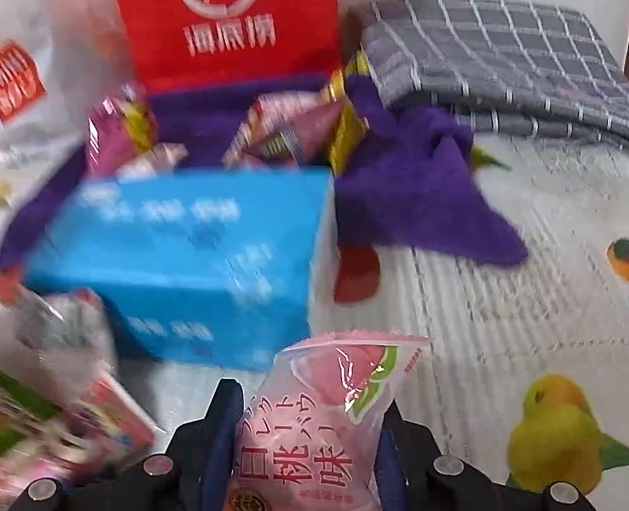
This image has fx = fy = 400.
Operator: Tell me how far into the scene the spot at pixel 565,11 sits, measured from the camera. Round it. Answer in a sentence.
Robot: From the lens, the spot at pixel 565,11 is about 38 cm away.
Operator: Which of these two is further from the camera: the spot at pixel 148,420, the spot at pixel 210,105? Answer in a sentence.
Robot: When the spot at pixel 148,420 and the spot at pixel 210,105 are compared by camera distance, the farther is the spot at pixel 210,105.
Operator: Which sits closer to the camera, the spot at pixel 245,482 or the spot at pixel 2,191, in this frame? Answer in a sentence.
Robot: Between the spot at pixel 245,482 and the spot at pixel 2,191, the one closer to the camera is the spot at pixel 245,482.
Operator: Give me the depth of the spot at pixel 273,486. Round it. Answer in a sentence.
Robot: The spot at pixel 273,486 is at a depth of 9 cm.
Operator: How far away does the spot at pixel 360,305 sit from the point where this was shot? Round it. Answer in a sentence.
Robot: The picture puts the spot at pixel 360,305 at a depth of 21 cm.
